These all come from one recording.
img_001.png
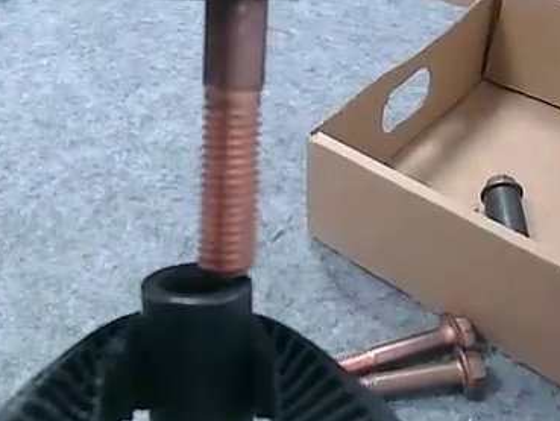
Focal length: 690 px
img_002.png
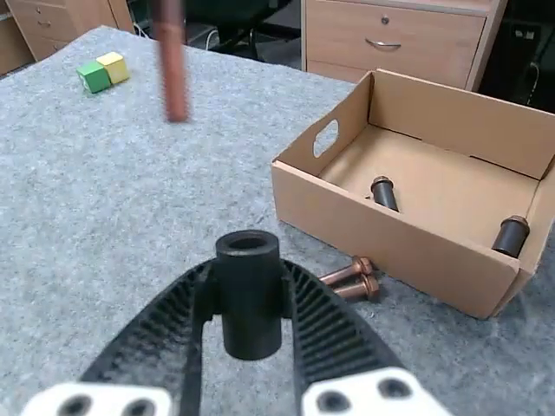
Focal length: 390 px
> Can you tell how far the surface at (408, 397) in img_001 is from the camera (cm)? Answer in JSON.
{"result_cm": 28.0}
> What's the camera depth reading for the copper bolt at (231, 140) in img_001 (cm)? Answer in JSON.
{"result_cm": 11.6}
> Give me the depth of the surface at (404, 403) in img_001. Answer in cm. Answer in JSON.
{"result_cm": 28.0}
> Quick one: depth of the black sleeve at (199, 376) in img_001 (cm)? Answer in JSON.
{"result_cm": 11.9}
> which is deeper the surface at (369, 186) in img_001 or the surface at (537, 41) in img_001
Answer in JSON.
{"result": "surface at (537, 41) in img_001"}
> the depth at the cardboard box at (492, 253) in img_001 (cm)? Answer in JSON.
{"result_cm": 26.5}
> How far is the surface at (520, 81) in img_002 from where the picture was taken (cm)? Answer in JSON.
{"result_cm": 125.2}
